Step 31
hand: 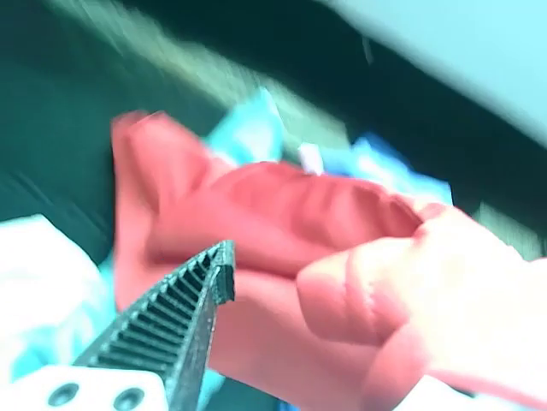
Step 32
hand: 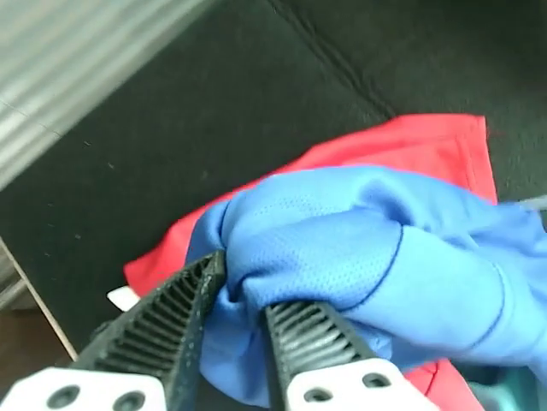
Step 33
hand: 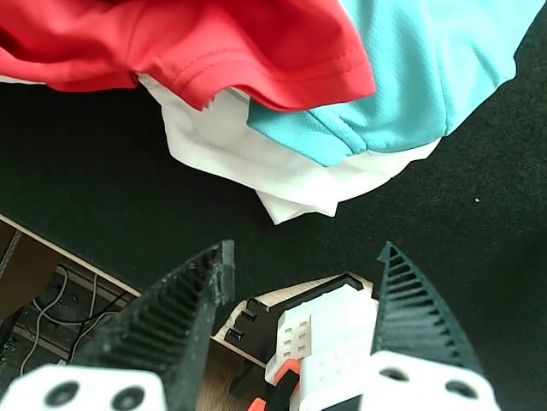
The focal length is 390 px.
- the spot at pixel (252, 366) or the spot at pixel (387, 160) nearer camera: The spot at pixel (387, 160)
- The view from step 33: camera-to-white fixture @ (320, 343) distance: 20.6 cm
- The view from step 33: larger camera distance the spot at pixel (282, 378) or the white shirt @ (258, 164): The spot at pixel (282, 378)
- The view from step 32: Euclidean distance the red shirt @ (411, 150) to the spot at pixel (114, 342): 21.6 cm
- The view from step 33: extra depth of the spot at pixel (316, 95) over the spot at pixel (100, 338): 5.4 cm
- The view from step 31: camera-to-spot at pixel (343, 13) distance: 38.9 cm
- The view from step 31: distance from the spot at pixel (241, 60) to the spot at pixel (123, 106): 11.4 cm
